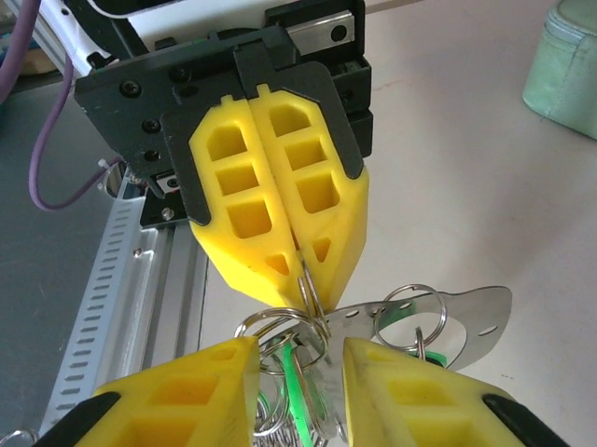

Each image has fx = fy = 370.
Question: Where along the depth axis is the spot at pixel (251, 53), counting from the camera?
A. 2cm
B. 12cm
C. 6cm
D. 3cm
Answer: B

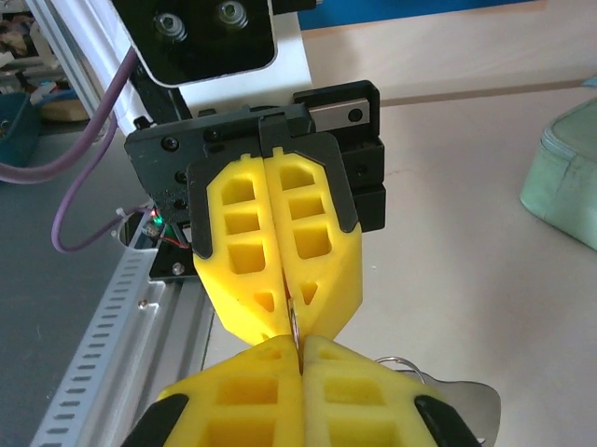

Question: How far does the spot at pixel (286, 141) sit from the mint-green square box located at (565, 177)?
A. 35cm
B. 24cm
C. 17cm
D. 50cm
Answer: A

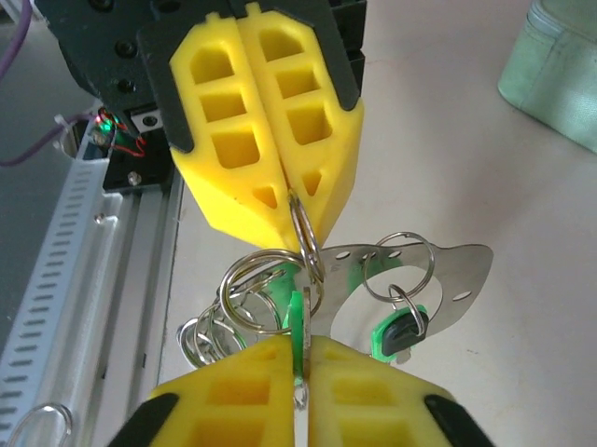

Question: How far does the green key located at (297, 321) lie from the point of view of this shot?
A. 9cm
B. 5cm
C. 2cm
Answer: A

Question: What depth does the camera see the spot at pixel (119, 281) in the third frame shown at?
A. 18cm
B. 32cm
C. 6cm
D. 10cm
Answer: B

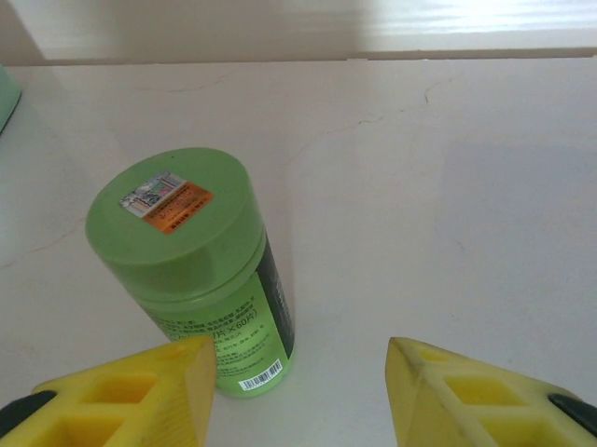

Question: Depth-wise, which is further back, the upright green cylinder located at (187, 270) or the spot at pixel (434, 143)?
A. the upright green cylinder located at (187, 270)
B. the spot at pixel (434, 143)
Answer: B

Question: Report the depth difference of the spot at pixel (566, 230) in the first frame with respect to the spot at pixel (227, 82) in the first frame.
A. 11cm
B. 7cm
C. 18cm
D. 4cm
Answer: C

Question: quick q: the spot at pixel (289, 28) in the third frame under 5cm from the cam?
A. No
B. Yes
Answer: A

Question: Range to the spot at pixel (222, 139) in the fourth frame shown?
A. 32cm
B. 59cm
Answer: A

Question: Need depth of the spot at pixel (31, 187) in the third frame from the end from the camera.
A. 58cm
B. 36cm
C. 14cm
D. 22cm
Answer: A

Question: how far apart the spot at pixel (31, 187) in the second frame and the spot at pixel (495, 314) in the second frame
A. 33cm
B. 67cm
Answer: B

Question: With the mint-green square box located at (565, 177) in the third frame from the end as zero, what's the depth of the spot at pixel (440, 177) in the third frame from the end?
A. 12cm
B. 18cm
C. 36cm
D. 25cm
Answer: A

